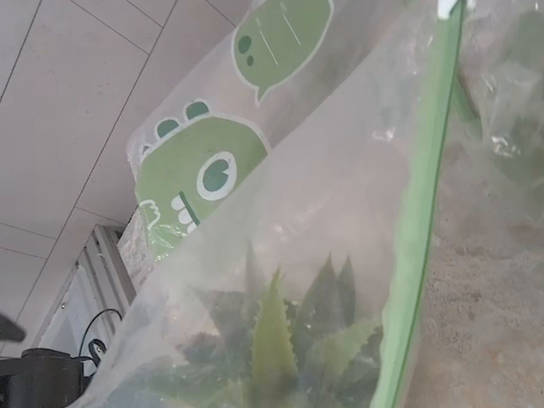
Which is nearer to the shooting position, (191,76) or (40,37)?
(191,76)

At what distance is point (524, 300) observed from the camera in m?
0.260

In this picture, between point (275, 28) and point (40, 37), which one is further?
point (40, 37)

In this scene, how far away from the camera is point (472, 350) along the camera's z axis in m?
0.273

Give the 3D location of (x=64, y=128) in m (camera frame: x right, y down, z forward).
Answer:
(-0.275, -0.086, 0.686)

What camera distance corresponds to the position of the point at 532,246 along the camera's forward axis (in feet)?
0.880

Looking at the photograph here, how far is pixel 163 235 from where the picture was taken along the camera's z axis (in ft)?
1.394

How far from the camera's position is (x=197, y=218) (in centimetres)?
41.2

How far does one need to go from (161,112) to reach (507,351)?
38.5 centimetres

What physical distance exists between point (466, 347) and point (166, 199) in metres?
0.296

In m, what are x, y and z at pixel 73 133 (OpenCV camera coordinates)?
(-0.267, -0.081, 0.695)

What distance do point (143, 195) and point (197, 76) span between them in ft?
0.413

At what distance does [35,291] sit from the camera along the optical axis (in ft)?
2.575

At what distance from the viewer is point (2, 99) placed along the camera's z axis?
0.642 metres

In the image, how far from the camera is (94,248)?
29.60 inches

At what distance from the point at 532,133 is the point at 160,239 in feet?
1.068
